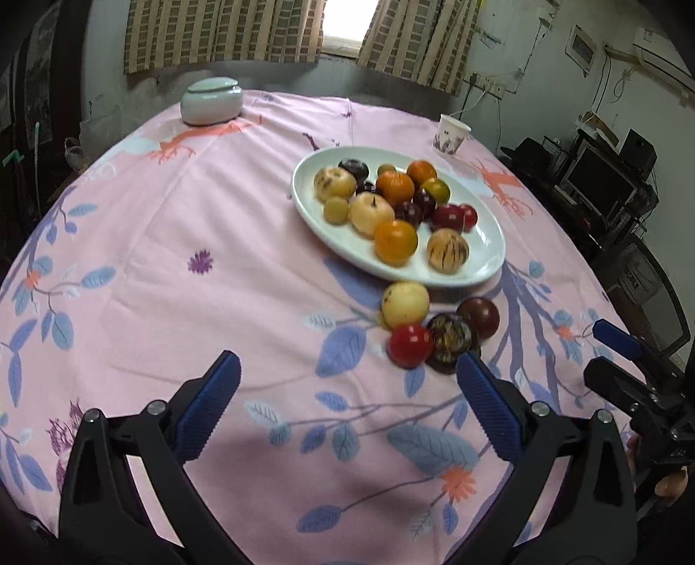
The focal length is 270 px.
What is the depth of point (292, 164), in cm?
34.7
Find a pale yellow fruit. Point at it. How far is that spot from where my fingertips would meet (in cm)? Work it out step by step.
Where the fingertips would meet: pixel (347, 345), depth ≈ 13.1 cm
Pale yellow fruit: pixel (404, 300), depth ≈ 18.7 cm
Ahead = object depth − fingertip depth = 18.7 − 13.1 = 5.6 cm
Right of the fingertips ≈ 4.0 cm
Down from the fingertips ≈ -1.7 cm
Total distance = √(ahead² + right² + down²) = √(5.6² + 4.0² + (-1.7)²) = 7.1 cm
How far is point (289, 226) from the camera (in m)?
0.259
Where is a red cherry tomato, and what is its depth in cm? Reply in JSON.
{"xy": [411, 344], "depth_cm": 16.6}
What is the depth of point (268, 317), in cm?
18.8
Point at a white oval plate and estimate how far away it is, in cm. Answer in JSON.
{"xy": [486, 240], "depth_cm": 29.5}
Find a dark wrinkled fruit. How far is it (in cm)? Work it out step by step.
Position in the image: (406, 211)
Edge pixels: (395, 206), (422, 220)
Size in pixels = √((422 − 395)² + (220 − 206)²) = 30 px
True size ≈ 3.3 cm
Depth = focal length × true size ÷ size in pixels = 270 × 3.3 ÷ 30 = 29.7 cm
